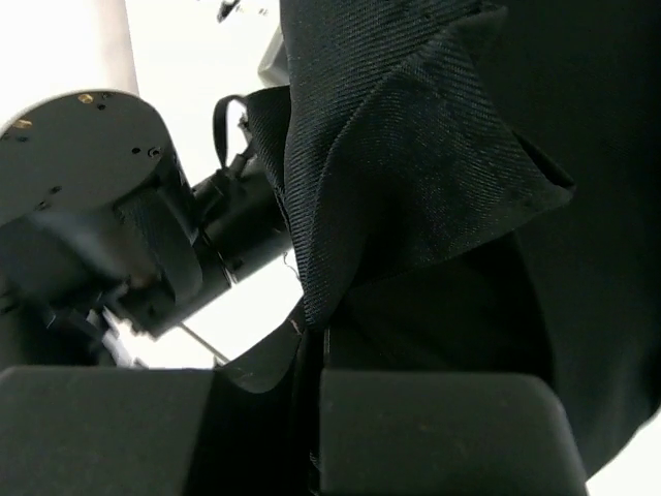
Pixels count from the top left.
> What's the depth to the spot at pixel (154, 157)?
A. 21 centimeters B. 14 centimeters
B
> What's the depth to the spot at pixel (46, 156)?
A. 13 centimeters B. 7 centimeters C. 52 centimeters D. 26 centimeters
A
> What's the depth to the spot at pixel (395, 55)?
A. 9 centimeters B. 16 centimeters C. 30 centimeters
A
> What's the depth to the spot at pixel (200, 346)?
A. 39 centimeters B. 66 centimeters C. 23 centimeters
B
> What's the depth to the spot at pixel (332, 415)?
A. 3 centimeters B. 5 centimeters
A
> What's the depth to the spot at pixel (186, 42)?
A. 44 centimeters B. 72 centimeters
A
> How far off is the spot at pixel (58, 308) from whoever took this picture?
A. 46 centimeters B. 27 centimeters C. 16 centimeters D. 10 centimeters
C
